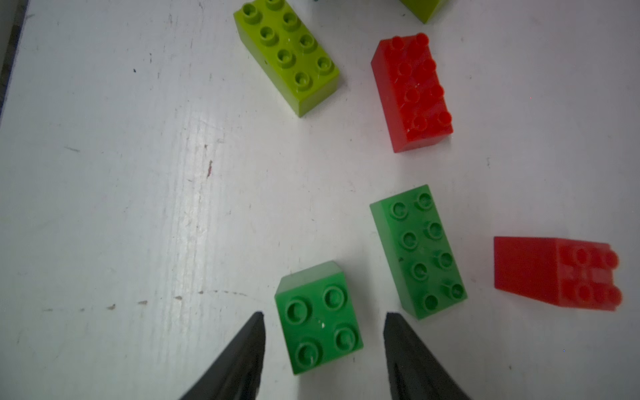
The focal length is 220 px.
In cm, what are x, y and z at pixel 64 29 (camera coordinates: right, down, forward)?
(-16.1, -9.8, 14.0)

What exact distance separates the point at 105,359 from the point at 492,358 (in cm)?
22.8

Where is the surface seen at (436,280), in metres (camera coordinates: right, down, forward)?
(0.064, 0.043, 0.126)

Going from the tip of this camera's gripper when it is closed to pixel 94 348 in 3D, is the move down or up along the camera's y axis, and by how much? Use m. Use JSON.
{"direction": "down", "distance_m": 0.025}

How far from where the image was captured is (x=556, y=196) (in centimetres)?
16.4

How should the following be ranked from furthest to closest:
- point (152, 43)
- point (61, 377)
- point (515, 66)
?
point (515, 66) > point (152, 43) > point (61, 377)

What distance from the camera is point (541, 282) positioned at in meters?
0.123

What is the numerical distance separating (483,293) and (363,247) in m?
0.087

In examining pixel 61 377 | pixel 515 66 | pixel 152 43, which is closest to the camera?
pixel 61 377

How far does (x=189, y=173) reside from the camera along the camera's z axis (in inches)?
5.40

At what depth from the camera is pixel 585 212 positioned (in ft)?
0.542

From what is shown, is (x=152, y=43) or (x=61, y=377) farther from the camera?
(x=152, y=43)

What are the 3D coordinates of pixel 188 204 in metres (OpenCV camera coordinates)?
(-0.080, 0.003, 0.135)

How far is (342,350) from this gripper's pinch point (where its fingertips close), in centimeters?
1.2

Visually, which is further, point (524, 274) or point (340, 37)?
point (340, 37)

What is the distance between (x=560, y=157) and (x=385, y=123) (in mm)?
138

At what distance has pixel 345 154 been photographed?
0.150 meters

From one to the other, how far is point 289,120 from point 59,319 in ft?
0.538

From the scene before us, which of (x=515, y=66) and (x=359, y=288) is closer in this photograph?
(x=359, y=288)

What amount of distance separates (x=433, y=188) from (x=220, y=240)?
0.142 m

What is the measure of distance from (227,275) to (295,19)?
0.147m

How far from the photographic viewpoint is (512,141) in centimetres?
16.6

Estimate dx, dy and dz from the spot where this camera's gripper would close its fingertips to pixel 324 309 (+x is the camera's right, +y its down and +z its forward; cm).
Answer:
(0.0, -0.5, 0.3)

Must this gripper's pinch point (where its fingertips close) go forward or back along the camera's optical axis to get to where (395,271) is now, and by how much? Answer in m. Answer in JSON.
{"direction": "forward", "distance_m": 0.038}

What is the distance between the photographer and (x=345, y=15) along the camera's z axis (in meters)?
0.164

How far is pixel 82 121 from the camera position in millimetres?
134

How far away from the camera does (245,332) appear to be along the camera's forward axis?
0.265ft
